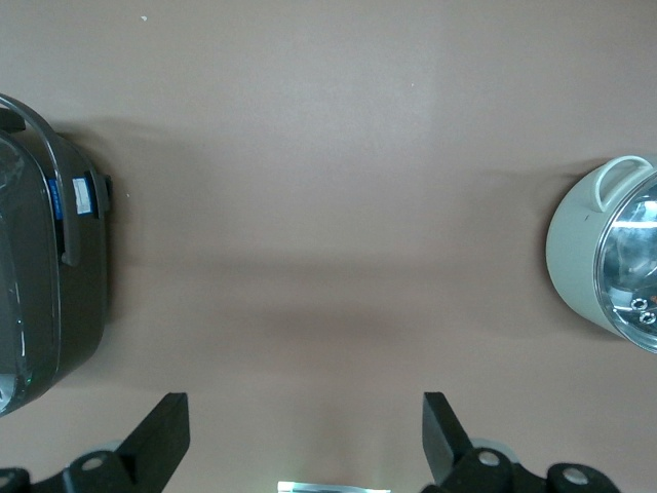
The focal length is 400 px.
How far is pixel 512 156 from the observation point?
22.08 inches

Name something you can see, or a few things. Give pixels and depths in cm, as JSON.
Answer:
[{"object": "big black cooker", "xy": [41, 258], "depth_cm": 43.0}]

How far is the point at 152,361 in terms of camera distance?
0.625 metres

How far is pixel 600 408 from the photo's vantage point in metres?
0.627

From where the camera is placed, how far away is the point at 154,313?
0.610 metres

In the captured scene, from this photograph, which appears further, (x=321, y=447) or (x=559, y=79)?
(x=321, y=447)

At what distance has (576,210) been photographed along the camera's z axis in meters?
0.510

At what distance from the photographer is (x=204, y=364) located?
625 mm

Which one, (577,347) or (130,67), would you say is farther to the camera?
(577,347)

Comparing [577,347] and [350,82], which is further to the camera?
[577,347]

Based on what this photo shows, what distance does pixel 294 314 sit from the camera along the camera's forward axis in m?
0.607

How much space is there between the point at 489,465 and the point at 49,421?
77.7 cm

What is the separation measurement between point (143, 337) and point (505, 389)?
1.886 feet

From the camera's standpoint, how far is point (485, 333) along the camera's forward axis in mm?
608

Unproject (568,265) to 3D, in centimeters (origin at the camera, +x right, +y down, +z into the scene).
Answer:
(30.8, 1.9, 51.4)

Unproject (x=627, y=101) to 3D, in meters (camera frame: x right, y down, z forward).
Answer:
(0.408, -0.207, 0.544)

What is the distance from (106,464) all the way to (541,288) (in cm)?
61.7

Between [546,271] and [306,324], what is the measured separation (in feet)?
1.209
